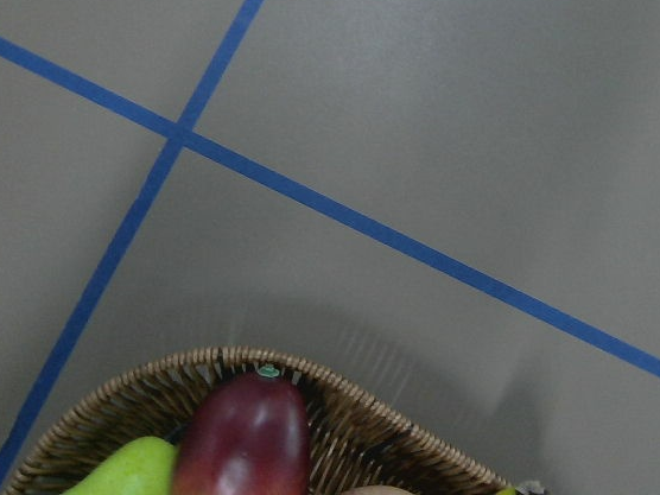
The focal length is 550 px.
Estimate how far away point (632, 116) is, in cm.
34.1
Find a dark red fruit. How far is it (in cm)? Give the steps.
Position in the image: (245, 446)
Endpoints: (186, 430), (309, 430)
Apparent span = 309 - 186 = 123 px
True span ≈ 5.8 cm
Distance from the camera = focal length · true span / apparent span = 550 · 5.8 / 123 = 25.9 cm
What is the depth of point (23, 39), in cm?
32.0
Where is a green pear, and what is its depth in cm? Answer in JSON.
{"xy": [139, 470], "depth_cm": 26.5}
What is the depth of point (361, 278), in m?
0.322
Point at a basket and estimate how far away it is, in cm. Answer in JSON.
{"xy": [366, 444], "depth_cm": 29.9}
